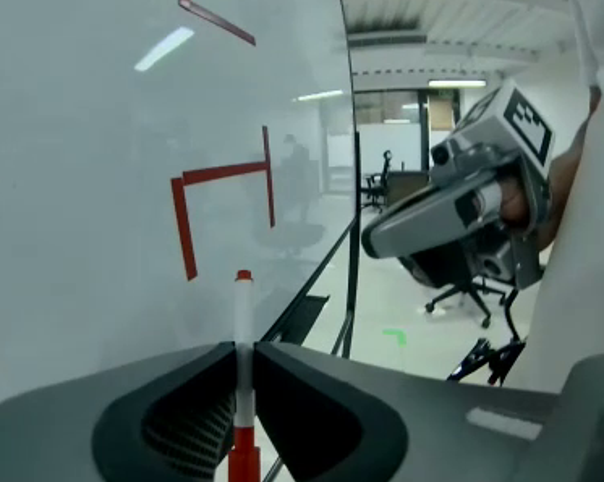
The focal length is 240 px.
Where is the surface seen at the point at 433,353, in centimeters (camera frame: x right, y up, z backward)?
(80.3, -66.8, -137.9)

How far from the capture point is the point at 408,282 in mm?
2192

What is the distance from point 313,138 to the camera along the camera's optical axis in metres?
0.42

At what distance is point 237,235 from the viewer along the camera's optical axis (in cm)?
23.2

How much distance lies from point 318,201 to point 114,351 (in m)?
0.41

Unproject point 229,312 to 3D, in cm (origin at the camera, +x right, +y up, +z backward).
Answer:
(-7.0, -7.3, -23.1)

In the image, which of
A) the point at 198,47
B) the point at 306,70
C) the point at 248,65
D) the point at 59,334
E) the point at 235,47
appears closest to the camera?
the point at 59,334

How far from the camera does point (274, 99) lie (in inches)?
10.82

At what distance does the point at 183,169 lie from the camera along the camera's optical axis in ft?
0.52

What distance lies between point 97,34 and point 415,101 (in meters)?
5.47

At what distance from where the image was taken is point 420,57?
11.627 ft

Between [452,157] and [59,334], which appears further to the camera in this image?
[452,157]

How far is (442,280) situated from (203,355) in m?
0.20

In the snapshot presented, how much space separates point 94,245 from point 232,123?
0.16 metres

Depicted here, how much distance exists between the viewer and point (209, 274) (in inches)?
7.79

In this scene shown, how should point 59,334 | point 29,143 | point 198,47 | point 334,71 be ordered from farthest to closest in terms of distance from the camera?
point 334,71, point 198,47, point 59,334, point 29,143

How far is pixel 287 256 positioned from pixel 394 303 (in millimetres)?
1771

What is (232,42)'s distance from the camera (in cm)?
18.8

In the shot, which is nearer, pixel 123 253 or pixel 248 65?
pixel 123 253

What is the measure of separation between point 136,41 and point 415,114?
17.590 ft

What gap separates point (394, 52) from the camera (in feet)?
11.04

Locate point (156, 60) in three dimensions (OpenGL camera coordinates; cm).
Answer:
(-9.2, 12.2, -11.8)
